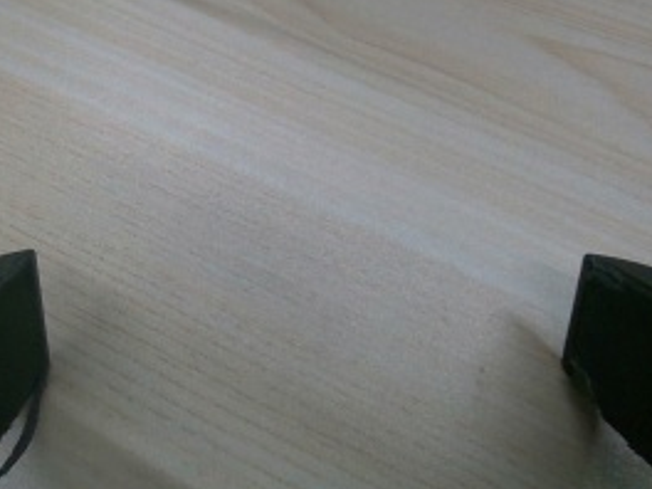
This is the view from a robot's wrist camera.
Find the distance between the spot at <183, 272> and the camera. Use inches. Answer in JSON.
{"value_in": 4.1}
Work out how far the spot at <603, 43> is from the camera's viewpoint. Use inches. Answer in JSON.
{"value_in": 5.6}
the depth at the spot at <319, 275>? Use inches. Answer in JSON.
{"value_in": 4.2}
how far between the spot at <230, 72> and the spot at <183, 272>
Use inches. Answer in JSON.
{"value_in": 2.1}
How far is the spot at <230, 72> beyond the spot at <114, 238> as seen from the camera? Use inches. Answer in JSON.
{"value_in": 0.9}
the depth at the spot at <539, 435>? Use inches. Answer in JSON.
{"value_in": 3.9}
what depth is the spot at <549, 465> at
Use inches. Answer in JSON.
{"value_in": 3.8}
